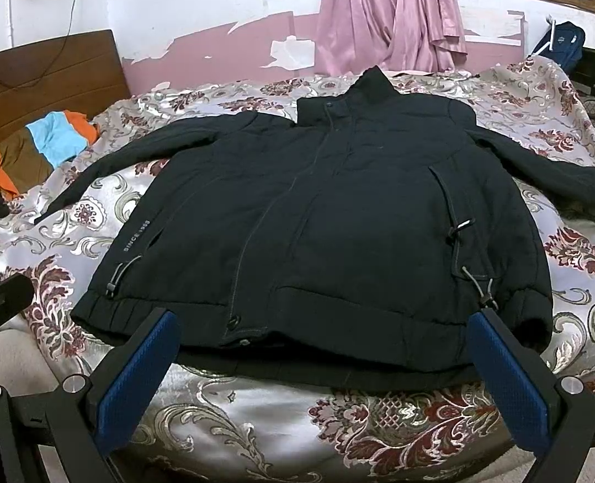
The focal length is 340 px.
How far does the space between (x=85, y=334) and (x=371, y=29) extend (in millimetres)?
1480

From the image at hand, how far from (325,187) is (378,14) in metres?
1.267

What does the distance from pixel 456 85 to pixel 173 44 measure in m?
1.377

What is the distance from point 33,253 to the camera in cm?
39.9

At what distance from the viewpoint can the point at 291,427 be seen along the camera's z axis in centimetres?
24.3

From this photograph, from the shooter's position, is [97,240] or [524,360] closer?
[524,360]

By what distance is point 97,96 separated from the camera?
1.340 metres

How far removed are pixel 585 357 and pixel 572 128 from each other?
3.118 feet

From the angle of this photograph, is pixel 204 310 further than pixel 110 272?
No

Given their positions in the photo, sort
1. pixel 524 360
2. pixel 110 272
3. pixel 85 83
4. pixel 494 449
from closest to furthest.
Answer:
pixel 524 360 → pixel 494 449 → pixel 110 272 → pixel 85 83

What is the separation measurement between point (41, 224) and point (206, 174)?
30.8 cm

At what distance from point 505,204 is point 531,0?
156.3 cm

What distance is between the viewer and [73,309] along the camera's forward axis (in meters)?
0.330

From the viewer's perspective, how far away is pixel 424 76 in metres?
1.181

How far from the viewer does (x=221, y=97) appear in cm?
124.5

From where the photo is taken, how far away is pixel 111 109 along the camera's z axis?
133.4 cm

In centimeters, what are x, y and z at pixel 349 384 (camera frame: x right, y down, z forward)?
(3.7, 10.7, 23.6)

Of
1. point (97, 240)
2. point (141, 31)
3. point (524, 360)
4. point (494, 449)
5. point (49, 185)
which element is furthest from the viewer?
point (141, 31)

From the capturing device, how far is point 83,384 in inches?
2.69

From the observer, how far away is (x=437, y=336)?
0.232 m

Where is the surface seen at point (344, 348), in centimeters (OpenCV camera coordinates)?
(3.1, 7.4, 22.7)

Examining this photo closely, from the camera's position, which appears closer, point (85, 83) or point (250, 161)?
point (250, 161)

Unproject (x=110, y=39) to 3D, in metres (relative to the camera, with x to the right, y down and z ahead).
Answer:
(-1.021, -1.041, 1.370)
